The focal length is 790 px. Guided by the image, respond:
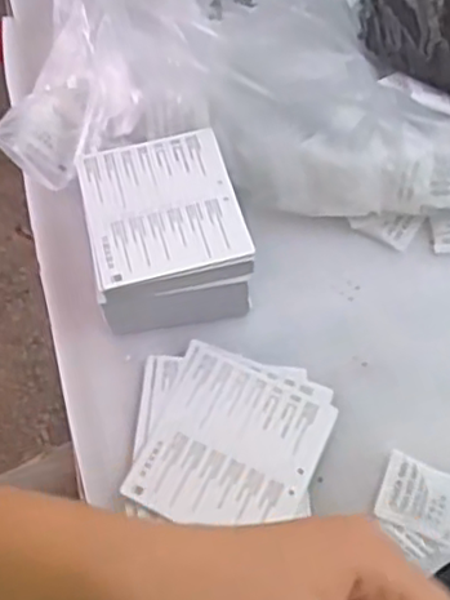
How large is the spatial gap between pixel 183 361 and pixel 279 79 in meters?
0.188

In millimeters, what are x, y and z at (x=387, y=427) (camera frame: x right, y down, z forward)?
(93, 73, 475)

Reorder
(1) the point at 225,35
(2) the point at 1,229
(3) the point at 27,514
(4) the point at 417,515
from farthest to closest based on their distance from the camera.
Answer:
(2) the point at 1,229 → (1) the point at 225,35 → (4) the point at 417,515 → (3) the point at 27,514

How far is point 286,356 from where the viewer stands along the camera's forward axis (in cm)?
49.7

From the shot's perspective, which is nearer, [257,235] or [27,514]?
[27,514]

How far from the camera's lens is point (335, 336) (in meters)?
0.506

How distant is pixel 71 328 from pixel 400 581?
284 millimetres

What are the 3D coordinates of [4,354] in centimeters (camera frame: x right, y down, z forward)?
(-38.0, 9.2, 135.1)

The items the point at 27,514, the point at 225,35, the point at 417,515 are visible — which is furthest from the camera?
the point at 225,35

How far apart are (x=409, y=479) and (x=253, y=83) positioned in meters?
0.255

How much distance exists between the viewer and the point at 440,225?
540 mm

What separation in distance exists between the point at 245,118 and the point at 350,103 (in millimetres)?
68

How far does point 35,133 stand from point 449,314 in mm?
298

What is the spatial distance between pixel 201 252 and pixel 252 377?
82 millimetres

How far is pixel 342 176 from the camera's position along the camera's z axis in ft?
1.719

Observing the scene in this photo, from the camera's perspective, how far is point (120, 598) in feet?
0.924

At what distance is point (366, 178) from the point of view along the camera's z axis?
0.524 m

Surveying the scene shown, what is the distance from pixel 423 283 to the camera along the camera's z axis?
529 millimetres

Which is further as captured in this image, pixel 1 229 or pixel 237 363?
pixel 1 229

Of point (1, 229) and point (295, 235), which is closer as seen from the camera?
point (295, 235)

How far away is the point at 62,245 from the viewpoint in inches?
20.92

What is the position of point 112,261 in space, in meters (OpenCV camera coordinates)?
(-0.066, -0.023, 0.461)

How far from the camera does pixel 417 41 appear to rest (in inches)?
22.37
